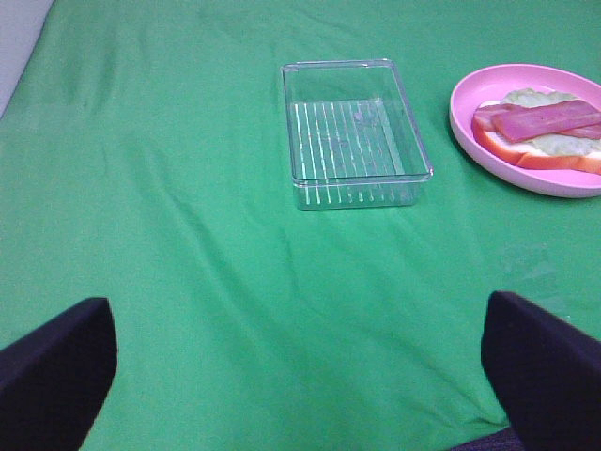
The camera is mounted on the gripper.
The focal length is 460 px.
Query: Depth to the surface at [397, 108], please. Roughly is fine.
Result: 52 cm
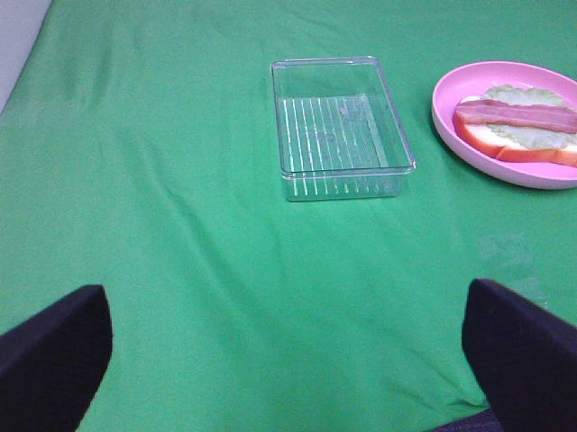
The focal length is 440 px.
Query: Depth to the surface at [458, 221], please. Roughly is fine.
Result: 45 cm
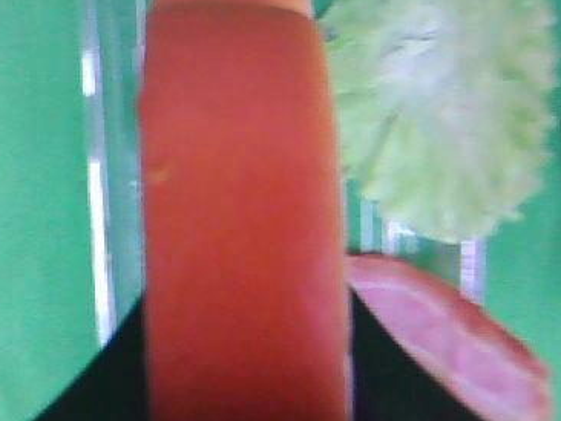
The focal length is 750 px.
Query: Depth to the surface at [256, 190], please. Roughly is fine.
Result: 7 cm
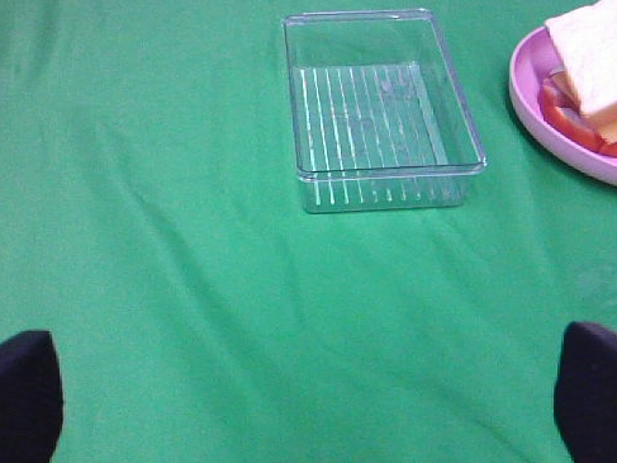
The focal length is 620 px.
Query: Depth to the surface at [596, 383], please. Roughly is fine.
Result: 11 cm
